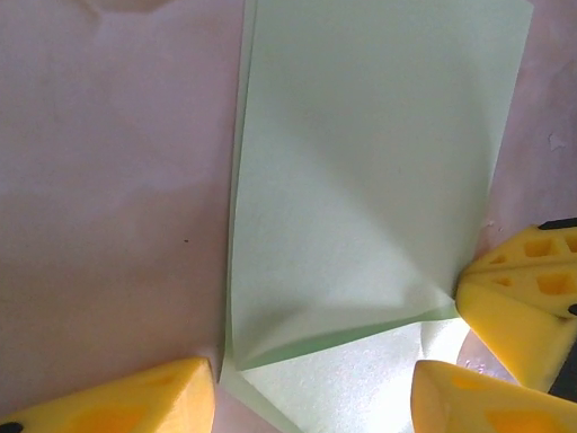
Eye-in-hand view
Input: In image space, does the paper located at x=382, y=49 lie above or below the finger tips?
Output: above
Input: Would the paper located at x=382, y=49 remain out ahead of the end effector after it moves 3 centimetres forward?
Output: yes
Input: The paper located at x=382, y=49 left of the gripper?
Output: no
